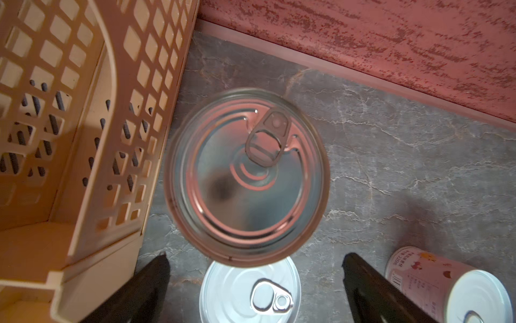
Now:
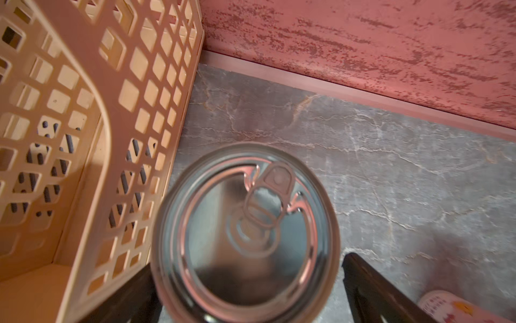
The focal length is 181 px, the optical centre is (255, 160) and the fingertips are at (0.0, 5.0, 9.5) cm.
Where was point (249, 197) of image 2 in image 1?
[250, 139]
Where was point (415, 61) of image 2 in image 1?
[399, 39]
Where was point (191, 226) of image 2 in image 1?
[199, 160]
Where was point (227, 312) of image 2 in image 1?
[231, 235]
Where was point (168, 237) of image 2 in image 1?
[178, 170]
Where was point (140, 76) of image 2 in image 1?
[142, 27]
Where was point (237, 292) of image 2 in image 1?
[240, 219]
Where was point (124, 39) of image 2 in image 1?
out of view
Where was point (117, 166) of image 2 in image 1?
[122, 113]
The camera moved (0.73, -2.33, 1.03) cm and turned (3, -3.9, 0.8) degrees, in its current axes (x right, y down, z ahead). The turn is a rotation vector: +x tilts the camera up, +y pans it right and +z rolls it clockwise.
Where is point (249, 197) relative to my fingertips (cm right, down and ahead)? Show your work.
Same point in image 1: (250, 139)
Lens distortion: small
Without the rotation = (250, 139) rotated by (-3, 3.9, -0.8) degrees = (262, 149)
Shift in y = 149 - 197 = -48 px
Pixels from centre = 149 - 160 = -11 px
Depth = (focal length · move down - pixels from centre · move ahead) / shift = (181 · (-2.33) - (-11) · 1.03) / (-48) = (-421.73 - (-11.33)) / (-48) = -410.4 / (-48) = 8.5 cm
Right of the camera = (x - centre x) · depth / focal length = (249 - 255) · 8.5 / 181 = -0.3 cm
Down from the camera = (y - centre y) · depth / focal length = (197 - 160) · 8.5 / 181 = 1.7 cm
From the fingertips = (right, down, depth) - fingertips = (-0.3, 1.7, 8.5) - (0.0, 5.0, 9.5) = (-0.3, -3.3, -1.0) cm
Would closing now pinch that exact spot? no
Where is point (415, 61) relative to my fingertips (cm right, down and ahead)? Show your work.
Same point in image 1: (399, 39)
Lens distortion: small, but non-square pixels can throw off triangulation
Estimated depth ≈ 19.8 cm
Right of the camera ≈ 17.6 cm
Down from the camera ≈ -10.1 cm
From the fingertips = (right, down, depth) - fingertips = (17.6, -10.1, 19.8) - (0.0, 5.0, 9.5) = (17.6, -15.1, 10.3) cm
Would closing now pinch that exact spot? no
